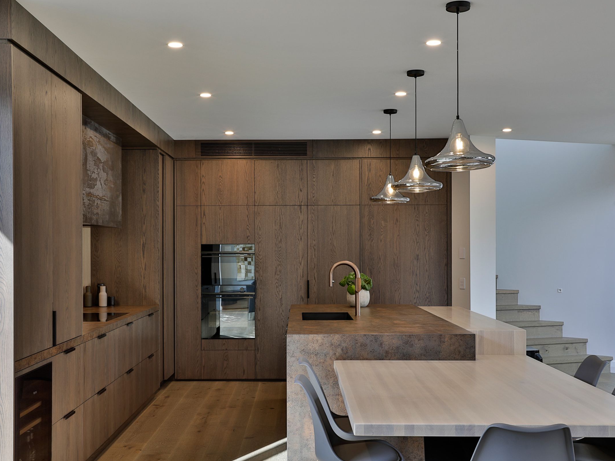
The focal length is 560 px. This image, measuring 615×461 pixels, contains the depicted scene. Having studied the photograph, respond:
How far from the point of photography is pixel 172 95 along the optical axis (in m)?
4.24

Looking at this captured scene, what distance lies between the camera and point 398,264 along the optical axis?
19.9 feet

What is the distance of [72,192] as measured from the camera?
319 cm

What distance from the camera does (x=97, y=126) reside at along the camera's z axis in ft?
14.6

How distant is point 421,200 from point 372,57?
2886mm

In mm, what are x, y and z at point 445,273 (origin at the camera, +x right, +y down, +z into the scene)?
(1484, 470, 6032)

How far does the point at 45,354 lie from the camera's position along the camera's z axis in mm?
2866

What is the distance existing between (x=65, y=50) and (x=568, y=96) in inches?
140

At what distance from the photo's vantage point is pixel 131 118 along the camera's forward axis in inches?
176

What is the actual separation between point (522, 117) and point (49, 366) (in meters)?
4.27

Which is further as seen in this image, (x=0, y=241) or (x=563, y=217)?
(x=563, y=217)

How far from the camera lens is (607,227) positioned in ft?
21.7

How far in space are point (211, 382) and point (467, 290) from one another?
2899mm

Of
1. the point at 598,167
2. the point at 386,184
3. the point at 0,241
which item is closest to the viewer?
the point at 0,241

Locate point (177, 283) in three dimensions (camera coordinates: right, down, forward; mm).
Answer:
(-1423, 579, 6028)

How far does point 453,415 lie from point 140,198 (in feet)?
13.6

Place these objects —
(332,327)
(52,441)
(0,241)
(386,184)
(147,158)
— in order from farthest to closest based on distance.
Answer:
(147,158)
(386,184)
(332,327)
(52,441)
(0,241)

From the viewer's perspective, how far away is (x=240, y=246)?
604 centimetres

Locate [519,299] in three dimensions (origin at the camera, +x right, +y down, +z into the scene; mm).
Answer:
(2852, 932, 7562)

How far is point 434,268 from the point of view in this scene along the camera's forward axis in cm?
604

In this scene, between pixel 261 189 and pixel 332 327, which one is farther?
pixel 261 189

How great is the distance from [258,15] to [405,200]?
2.06 m

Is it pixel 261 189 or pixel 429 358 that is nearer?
pixel 429 358
